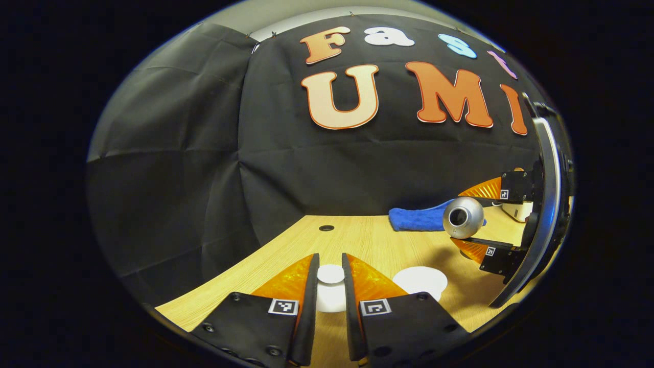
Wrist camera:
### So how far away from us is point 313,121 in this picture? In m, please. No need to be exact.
0.63

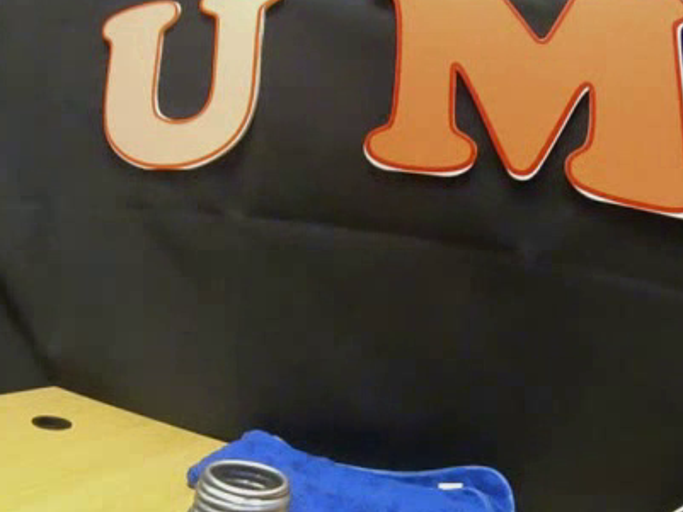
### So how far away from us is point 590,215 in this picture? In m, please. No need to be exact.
0.47

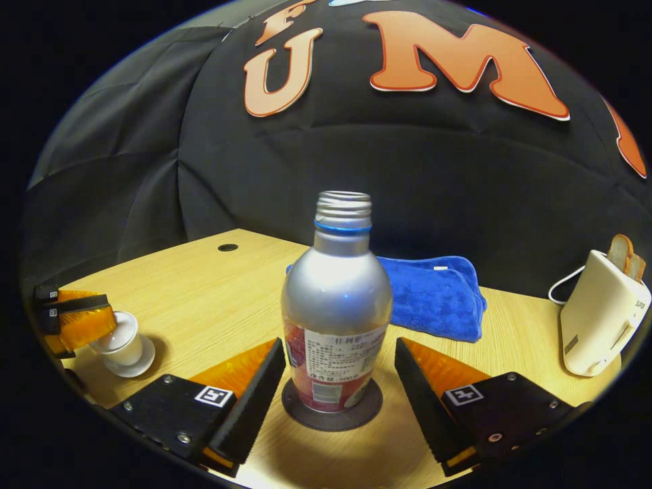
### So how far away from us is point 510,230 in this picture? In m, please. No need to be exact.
0.25

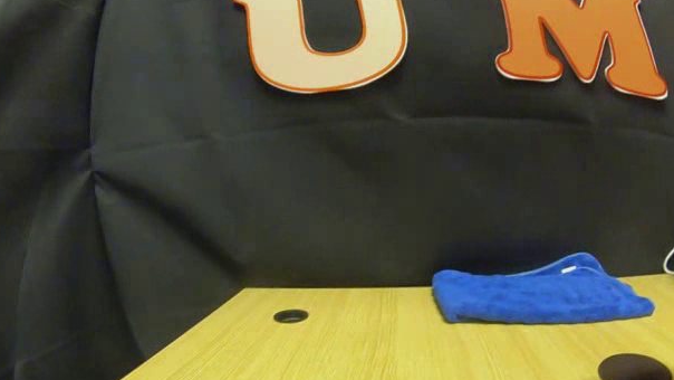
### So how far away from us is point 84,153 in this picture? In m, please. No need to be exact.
0.59

